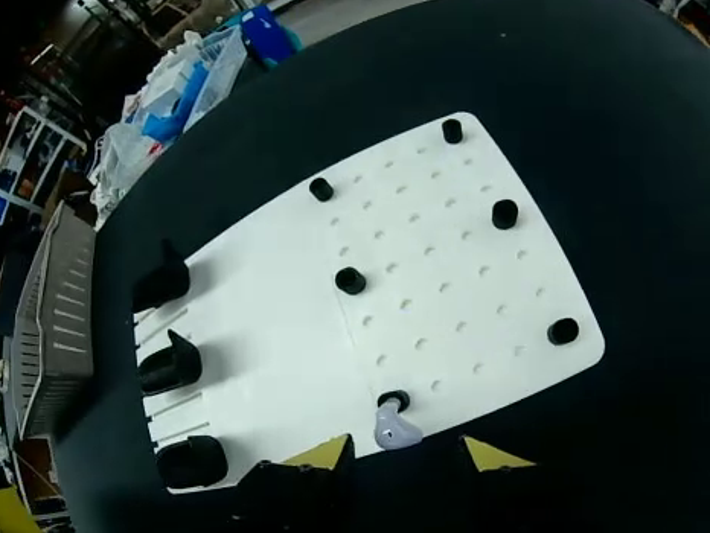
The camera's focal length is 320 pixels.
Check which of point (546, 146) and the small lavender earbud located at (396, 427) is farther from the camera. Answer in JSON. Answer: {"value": "point (546, 146)"}
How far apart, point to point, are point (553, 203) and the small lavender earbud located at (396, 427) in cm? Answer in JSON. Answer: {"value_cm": 13.5}
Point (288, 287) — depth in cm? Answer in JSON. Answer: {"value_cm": 17.7}
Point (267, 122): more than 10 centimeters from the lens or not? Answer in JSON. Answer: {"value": true}
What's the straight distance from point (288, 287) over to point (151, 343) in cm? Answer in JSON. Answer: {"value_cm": 14.0}
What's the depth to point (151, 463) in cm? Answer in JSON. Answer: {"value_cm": 19.4}
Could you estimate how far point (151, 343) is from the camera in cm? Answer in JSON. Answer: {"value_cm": 21.5}
